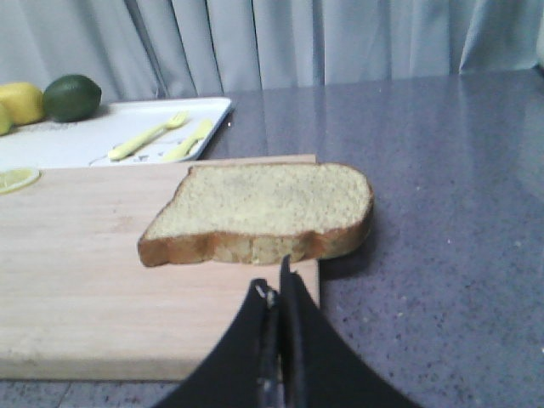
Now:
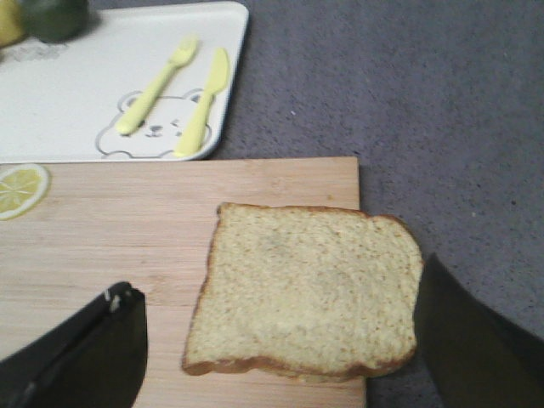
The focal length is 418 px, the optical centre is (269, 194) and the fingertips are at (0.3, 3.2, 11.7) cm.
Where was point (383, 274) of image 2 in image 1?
[333, 189]
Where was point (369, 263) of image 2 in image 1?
[320, 185]
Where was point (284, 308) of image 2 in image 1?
[242, 208]
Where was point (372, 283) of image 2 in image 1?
[323, 193]
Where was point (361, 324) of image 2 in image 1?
[312, 211]
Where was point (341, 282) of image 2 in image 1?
[295, 194]
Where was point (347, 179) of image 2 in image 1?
[306, 160]
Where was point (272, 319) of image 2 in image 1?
[230, 214]
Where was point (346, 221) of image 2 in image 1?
[302, 167]
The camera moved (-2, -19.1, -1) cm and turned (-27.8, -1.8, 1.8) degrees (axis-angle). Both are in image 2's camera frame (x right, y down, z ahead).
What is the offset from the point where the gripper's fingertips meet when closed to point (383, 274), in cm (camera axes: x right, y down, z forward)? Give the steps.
Same point in image 1: (333, 189)
Lens distortion: small
With the camera's turn undone = (333, 189) rotated by (27.8, 1.8, -1.8) degrees = (353, -36)
Disparity in y = -36 - 274 = -310 px
Pixels from centre = -36 - 194 = -230 px
Depth = (focal length * move down - pixels from centre * move ahead) / disparity = (418 * (-19.1) - (-230) * (-1)) / (-310) = (-7983.8 - 230) / (-310) = -8213.8 / (-310) = 26.5 cm
Right of the camera = (x - centre x) * depth / focal length = (383 - 269) * 26.5 / 418 = 7.2 cm
Down from the camera = (y - centre y) * depth / focal length = (274 - 194) * 26.5 / 418 = 5.1 cm
Offset = (right, down, depth) - fingertips = (7.2, 5.1, 26.5) - (0.3, 3.2, 11.7) = (6.9, 1.9, 14.8) cm
Would the fingertips close on that exact spot? no
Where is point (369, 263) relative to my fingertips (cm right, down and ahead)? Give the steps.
Same point in image 1: (320, 185)
Lens distortion: small
With the camera's turn undone = (320, 185) rotated by (27.8, 1.8, -1.8) degrees = (338, -41)
Disparity in y = -41 - 263 = -304 px
Pixels from centre = -41 - 194 = -235 px
Depth = (focal length * move down - pixels from centre * move ahead) / disparity = (418 * (-19.1) - (-235) * (-1)) / (-304) = (-7983.8 - 235) / (-304) = -8218.8 / (-304) = 27.0 cm
Right of the camera = (x - centre x) * depth / focal length = (369 - 269) * 27.0 / 418 = 6.5 cm
Down from the camera = (y - centre y) * depth / focal length = (263 - 194) * 27.0 / 418 = 4.5 cm
Offset = (right, down, depth) - fingertips = (6.5, 4.5, 27.0) - (0.3, 3.2, 11.7) = (6.2, 1.3, 15.3) cm
Would the fingertips close on that exact spot? no
